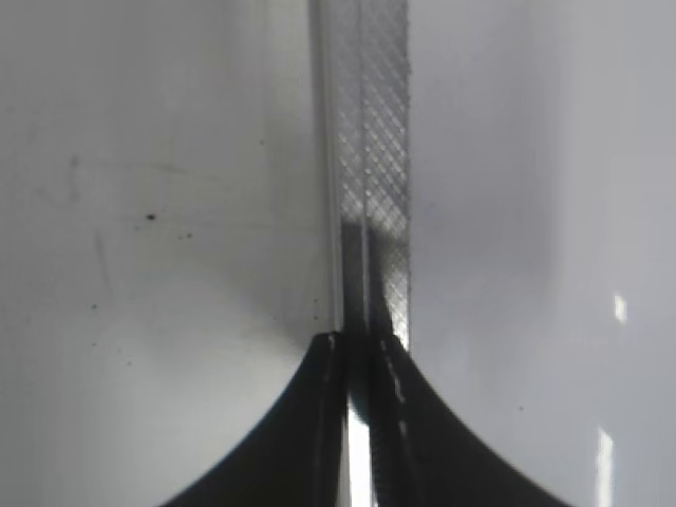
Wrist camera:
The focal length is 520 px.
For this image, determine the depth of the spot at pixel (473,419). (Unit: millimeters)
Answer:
140 millimeters
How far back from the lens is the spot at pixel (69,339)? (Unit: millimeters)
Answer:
121 millimeters
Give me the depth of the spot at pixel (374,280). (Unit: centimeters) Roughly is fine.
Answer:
12 centimeters
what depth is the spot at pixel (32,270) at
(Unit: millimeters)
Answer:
117 millimeters
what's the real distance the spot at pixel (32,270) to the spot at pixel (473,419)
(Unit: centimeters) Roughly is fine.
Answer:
11 centimeters
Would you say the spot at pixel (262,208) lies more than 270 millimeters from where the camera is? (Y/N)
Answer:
N
